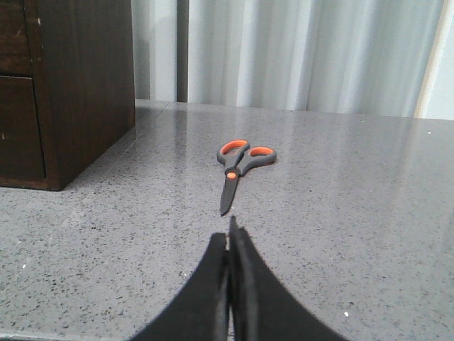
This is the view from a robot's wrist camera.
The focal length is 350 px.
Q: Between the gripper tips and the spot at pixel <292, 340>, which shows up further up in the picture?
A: The gripper tips.
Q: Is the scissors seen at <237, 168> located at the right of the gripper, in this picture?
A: Yep.
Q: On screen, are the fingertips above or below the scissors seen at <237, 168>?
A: Below.
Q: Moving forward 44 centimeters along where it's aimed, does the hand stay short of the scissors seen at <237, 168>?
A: Nope.
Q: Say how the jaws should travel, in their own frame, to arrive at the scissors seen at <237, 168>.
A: Right 1.1 centimeters, then down 8.6 centimeters, then forward 29.8 centimeters.
